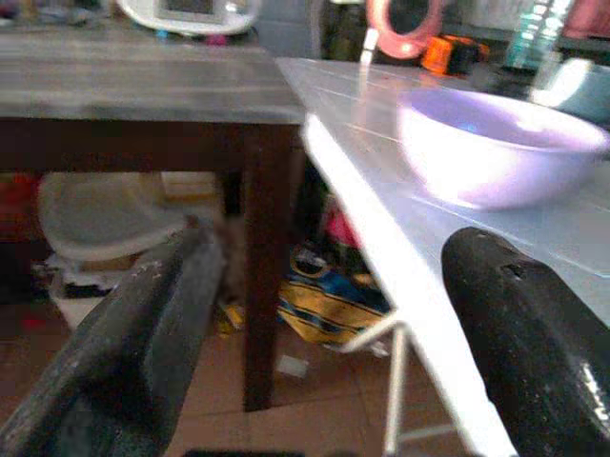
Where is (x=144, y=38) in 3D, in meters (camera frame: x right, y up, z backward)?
(-0.288, 0.332, -0.674)

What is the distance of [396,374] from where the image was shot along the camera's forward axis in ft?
2.339

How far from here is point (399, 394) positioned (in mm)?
714

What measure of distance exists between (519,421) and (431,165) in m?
0.218

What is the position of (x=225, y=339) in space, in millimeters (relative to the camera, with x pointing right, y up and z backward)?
(-215, -289, -998)

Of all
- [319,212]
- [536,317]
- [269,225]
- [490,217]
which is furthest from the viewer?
[319,212]

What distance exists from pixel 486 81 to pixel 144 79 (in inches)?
20.77

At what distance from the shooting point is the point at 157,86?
1.558 ft

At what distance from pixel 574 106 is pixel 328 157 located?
220 millimetres

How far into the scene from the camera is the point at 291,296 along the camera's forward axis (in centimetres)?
88.0

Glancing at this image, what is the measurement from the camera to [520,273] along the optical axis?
7.4 centimetres

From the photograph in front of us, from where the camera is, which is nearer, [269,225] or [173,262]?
[173,262]

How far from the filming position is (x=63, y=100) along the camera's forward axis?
40.4 cm

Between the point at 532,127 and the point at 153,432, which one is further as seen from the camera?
the point at 532,127

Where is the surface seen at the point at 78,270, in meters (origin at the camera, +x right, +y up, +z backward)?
(-0.486, -0.091, -0.813)

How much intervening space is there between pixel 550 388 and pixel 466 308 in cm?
2.8

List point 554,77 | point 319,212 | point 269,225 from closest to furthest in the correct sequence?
1. point 554,77
2. point 269,225
3. point 319,212

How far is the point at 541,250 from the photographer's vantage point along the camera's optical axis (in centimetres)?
25.7

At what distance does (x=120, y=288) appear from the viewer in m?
0.069

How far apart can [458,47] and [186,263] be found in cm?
76.0

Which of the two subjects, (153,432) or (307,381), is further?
(307,381)

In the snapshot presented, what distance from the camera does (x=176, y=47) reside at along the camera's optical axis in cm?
65.0

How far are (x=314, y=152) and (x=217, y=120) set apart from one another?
113 millimetres
